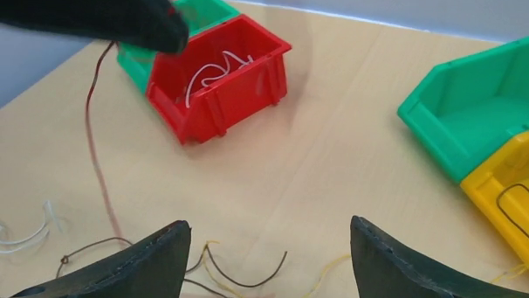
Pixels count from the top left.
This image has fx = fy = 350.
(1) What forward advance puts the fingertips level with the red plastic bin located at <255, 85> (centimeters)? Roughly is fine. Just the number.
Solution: 30
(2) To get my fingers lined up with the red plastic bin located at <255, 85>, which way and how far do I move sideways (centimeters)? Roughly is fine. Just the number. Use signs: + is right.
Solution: -3
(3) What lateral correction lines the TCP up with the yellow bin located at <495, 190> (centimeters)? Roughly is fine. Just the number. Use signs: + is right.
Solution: +21
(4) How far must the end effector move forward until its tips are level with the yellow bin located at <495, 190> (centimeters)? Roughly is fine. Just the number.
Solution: 12
